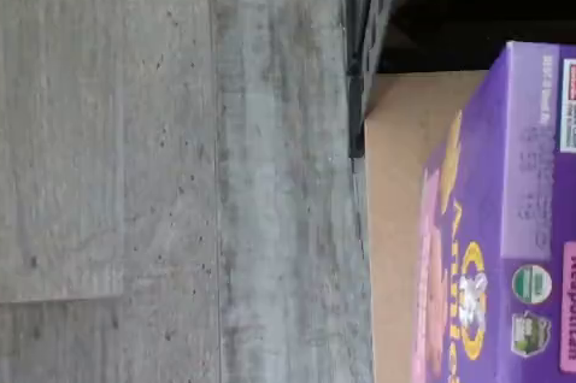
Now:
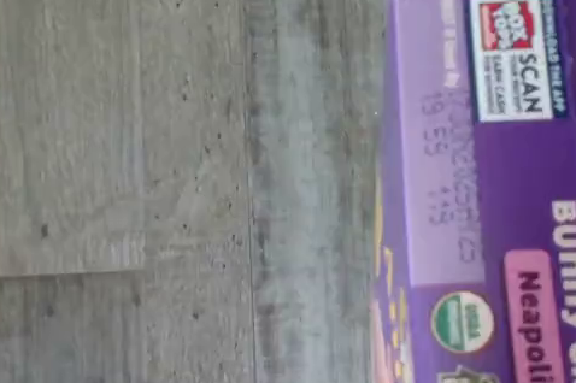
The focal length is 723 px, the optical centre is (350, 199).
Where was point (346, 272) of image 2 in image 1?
[303, 298]
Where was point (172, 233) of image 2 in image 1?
[149, 263]
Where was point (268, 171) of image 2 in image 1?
[234, 209]
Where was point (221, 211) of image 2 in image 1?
[192, 244]
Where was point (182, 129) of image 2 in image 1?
[159, 172]
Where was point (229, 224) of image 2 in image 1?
[200, 255]
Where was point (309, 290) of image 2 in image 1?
[270, 314]
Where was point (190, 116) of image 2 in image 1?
[167, 160]
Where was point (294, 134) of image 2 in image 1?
[258, 176]
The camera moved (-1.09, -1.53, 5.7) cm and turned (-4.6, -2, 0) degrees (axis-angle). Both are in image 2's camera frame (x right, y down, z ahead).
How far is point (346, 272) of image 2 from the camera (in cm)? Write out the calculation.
Match in image 1: (303, 298)
Lens distortion: small
Without the rotation = (303, 298) rotated by (4.6, 2, 0) degrees = (329, 239)
Shift in y = 239 − 272 = -33 px
Pixels from centre = 239 − 199 = 40 px
Depth = (focal length × move down − pixels from centre × move ahead) / shift = (723 × (-1.53) − 40 × 5.7) / (-33) = (-1106.19 − 228) / (-33) = -1334.19 / (-33) = 40.4 cm
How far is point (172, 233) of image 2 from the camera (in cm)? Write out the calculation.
Match in image 1: (149, 263)
Lens distortion: small
Without the rotation = (149, 263) rotated by (4.6, 2, 0) degrees = (177, 204)
Shift in y = 204 − 233 = -29 px
Pixels from centre = 204 − 199 = 5 px
Depth = (focal length × move down − pixels from centre × move ahead) / shift = (723 × (-1.53) − 5 × 5.7) / (-29) = (-1106.19 − 28.5) / (-29) = -1134.69 / (-29) = 39.1 cm
